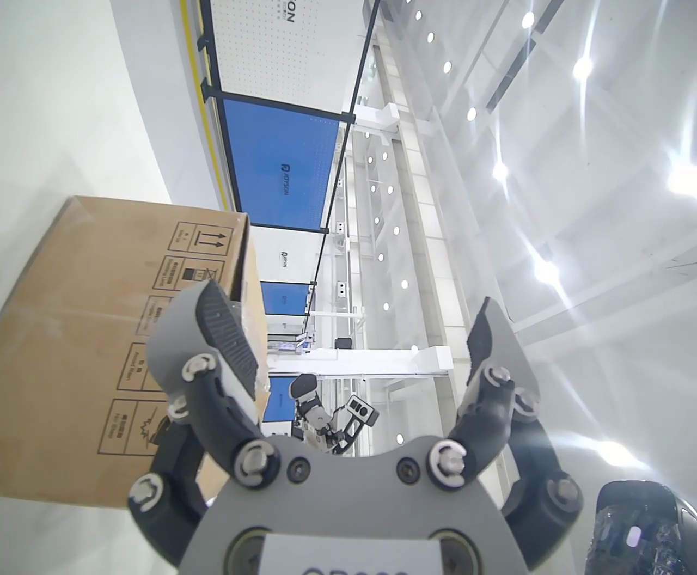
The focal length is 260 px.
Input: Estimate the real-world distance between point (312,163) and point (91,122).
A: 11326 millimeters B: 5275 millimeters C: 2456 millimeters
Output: C
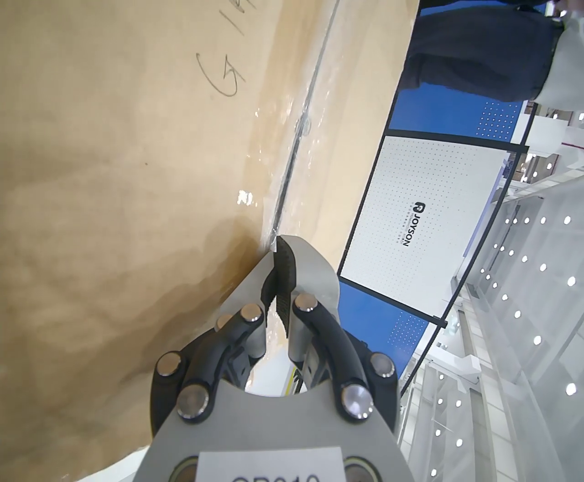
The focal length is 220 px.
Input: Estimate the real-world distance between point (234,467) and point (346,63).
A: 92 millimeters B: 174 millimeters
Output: B
